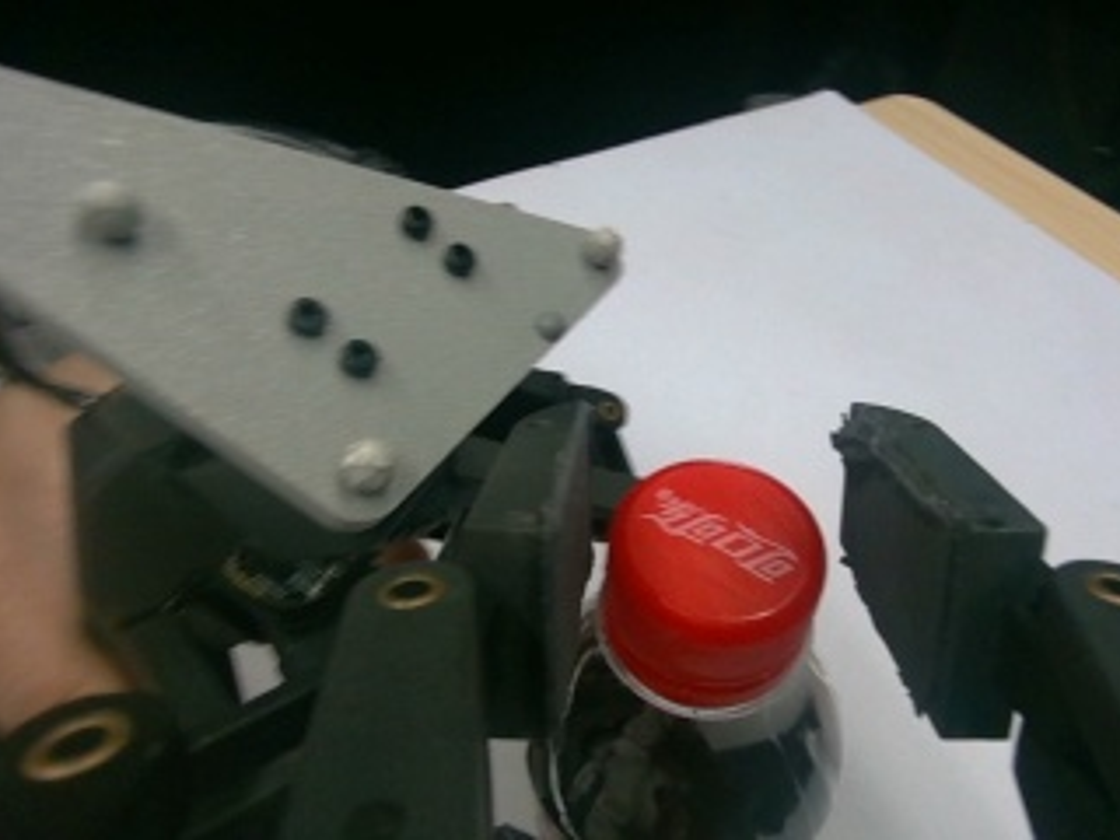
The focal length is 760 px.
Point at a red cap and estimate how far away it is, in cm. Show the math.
Location: (712, 586)
Endpoints: (697, 704), (729, 465)
Apparent span = sqrt((729 - 697)^2 + (704 - 465)^2) = 241 px
Actual span ≈ 2.9 cm
Distance = focal length * actual span / apparent span = 760 * 2.9 / 241 = 9.1 cm
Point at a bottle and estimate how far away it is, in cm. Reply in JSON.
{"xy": [687, 754], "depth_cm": 10.1}
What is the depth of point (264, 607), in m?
0.12
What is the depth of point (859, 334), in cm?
40.6
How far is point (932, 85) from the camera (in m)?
1.53
